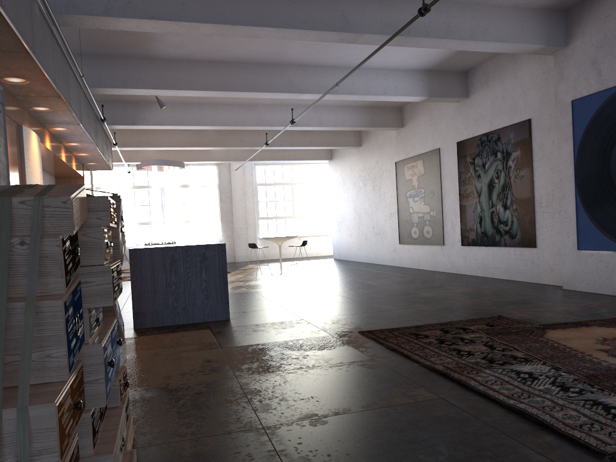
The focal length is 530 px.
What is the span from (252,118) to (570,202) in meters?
7.14

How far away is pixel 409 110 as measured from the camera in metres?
12.7

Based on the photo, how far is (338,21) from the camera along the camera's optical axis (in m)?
6.51

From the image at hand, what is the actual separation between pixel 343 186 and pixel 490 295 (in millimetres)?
10489

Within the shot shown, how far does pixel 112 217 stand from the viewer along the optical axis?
2.13 meters

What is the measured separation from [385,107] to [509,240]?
17.0 feet

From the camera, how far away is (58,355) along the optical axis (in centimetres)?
157

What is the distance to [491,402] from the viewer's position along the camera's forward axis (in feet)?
10.3

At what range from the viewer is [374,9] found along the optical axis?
6653mm

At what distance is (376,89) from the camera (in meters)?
9.78

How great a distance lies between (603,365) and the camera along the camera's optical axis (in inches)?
145

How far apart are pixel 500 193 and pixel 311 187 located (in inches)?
497

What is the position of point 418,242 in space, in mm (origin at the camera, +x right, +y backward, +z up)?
(2103, -12686, -2)

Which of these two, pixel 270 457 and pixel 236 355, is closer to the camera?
pixel 270 457

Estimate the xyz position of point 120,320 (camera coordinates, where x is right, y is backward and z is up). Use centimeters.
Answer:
(-111, -281, -41)

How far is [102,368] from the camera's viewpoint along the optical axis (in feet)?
6.28

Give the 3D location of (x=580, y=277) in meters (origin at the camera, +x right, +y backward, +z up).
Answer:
(3.54, -7.56, -0.49)

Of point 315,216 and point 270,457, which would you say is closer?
point 270,457

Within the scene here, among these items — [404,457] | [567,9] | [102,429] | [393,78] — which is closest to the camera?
[102,429]

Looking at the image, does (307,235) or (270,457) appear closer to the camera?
(270,457)

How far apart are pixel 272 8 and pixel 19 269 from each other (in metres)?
5.49

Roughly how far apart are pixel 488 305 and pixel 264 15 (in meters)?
4.44

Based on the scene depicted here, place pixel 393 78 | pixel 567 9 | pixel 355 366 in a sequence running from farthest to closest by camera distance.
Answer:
pixel 393 78 → pixel 567 9 → pixel 355 366
